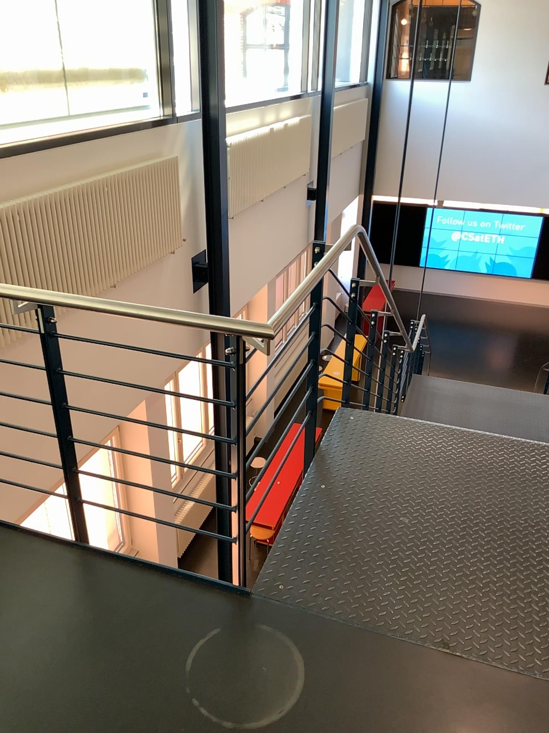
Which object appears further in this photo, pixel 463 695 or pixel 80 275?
pixel 80 275

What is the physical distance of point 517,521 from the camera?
236cm

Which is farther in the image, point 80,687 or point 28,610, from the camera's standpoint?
point 28,610

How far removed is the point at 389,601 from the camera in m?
2.01

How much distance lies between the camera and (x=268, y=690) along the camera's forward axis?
1.72 meters

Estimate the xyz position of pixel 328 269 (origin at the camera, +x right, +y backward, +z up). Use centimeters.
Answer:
(24, -259, 38)

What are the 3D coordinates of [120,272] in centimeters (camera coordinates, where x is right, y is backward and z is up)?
(-111, -441, 63)

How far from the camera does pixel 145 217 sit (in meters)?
4.70

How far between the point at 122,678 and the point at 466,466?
5.39 feet

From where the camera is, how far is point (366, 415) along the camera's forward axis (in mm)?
3000

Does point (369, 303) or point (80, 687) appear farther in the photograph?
point (369, 303)

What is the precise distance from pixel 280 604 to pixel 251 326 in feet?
3.19

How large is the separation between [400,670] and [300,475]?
3.06 ft

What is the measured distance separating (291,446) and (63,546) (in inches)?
36.8

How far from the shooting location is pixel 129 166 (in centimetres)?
439

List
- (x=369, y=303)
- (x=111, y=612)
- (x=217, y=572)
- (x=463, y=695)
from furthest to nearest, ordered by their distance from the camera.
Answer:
(x=369, y=303) > (x=217, y=572) > (x=111, y=612) > (x=463, y=695)

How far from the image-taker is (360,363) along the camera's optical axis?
456 cm

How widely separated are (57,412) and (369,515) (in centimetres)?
124

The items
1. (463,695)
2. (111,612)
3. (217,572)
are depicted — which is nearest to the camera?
(463,695)

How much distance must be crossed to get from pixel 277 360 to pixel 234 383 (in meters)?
0.37

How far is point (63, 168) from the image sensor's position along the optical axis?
3758 mm

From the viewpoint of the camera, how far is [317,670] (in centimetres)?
177

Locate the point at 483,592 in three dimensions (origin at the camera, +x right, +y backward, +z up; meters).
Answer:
(0.71, -2.05, -0.79)
